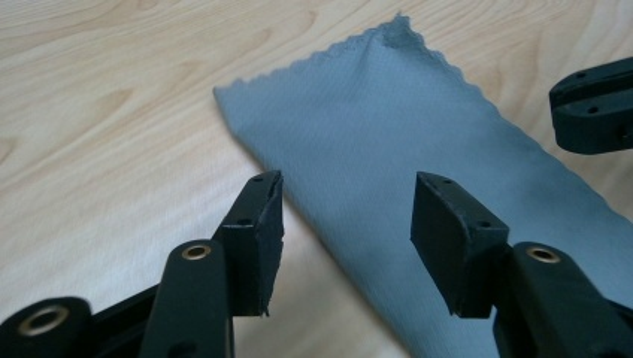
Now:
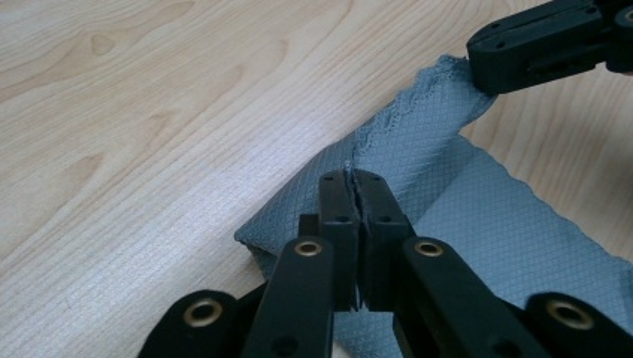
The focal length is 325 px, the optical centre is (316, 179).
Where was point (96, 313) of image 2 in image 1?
[105, 222]
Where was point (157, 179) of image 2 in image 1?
[178, 116]
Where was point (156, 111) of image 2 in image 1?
[186, 59]
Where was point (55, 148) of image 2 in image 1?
[93, 80]
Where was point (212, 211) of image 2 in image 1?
[225, 148]
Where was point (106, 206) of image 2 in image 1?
[129, 133]
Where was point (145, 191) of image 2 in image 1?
[166, 124]
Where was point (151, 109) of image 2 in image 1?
[182, 57]
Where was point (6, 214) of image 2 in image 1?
[43, 128]
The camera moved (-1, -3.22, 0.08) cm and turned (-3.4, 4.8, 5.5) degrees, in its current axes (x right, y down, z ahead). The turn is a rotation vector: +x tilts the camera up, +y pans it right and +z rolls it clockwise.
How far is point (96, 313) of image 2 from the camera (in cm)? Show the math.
In image 1: (105, 222)
Lens distortion: small
Corrected for the turn = (105, 222) rotated by (3.4, -4.8, -5.5) degrees = (71, 227)
Parallax in y = 227 - 313 = -86 px
Pixels from centre = 227 - 179 = 48 px
Depth = (focal length · move down - pixels from centre · move ahead) / parallax = (325 · (-3.22) - 48 · 0.08) / (-86) = (-1046.5 - 3.84) / (-86) = -1050.34 / (-86) = 12.2 cm
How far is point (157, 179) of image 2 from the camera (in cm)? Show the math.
In image 1: (178, 116)
Lens distortion: small
Corrected for the turn = (178, 116) rotated by (3.4, -4.8, -5.5) degrees = (136, 108)
Parallax in y = 108 - 179 = -71 px
Pixels from centre = 108 - 179 = -71 px
Depth = (focal length · move down - pixels from centre · move ahead) / parallax = (325 · (-3.22) - (-71) · 0.08) / (-71) = (-1046.5 - (-5.68)) / (-71) = -1040.82 / (-71) = 14.7 cm
